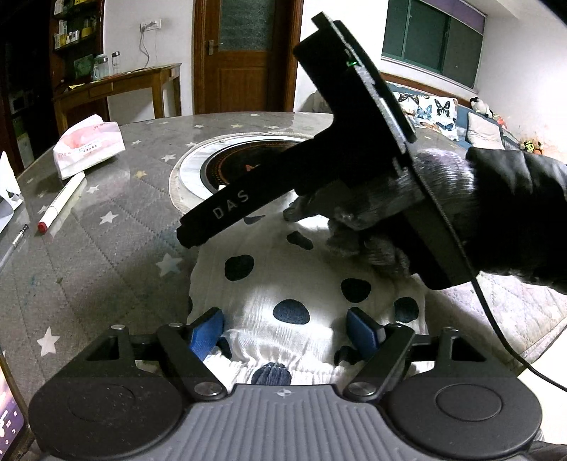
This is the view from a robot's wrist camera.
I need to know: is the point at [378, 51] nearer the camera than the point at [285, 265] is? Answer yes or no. no
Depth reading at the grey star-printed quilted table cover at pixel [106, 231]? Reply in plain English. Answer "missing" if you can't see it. The camera sees the grey star-printed quilted table cover at pixel [106, 231] at a depth of 22.9cm.
